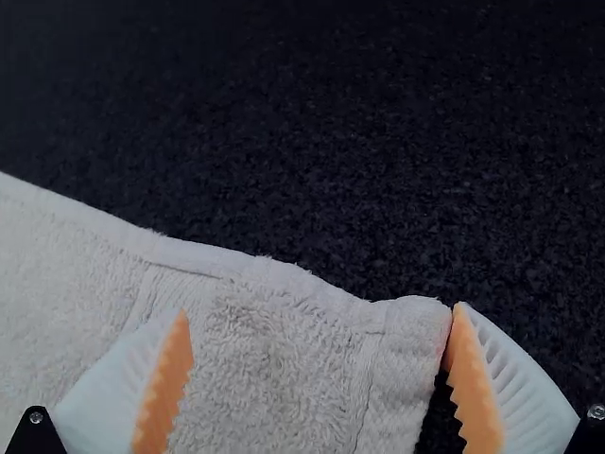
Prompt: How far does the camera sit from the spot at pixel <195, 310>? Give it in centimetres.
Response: Depth: 13.3 centimetres.

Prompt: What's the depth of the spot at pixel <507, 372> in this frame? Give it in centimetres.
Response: I'd estimate 7.4 centimetres.

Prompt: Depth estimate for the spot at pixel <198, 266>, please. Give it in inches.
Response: Estimated at 5.5 inches.

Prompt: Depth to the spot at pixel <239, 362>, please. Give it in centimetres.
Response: I'd say 12.2 centimetres.

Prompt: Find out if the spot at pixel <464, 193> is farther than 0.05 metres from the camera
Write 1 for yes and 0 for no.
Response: 1

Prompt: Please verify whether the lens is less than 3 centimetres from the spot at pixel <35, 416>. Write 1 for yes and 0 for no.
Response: 0

